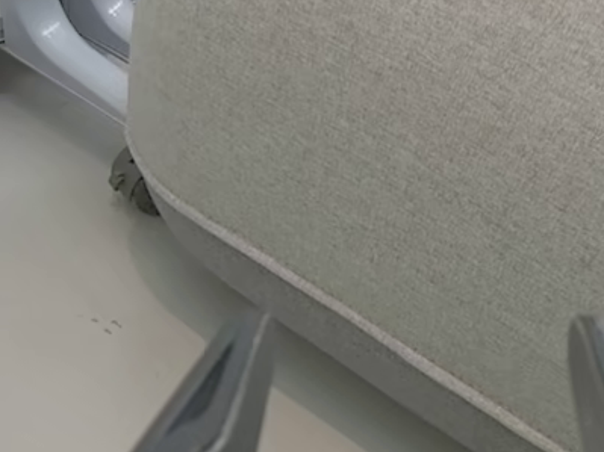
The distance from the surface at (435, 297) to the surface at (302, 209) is 0.090 m.
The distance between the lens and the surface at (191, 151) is 0.455 m.
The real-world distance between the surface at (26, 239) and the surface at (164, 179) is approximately 0.188 m.
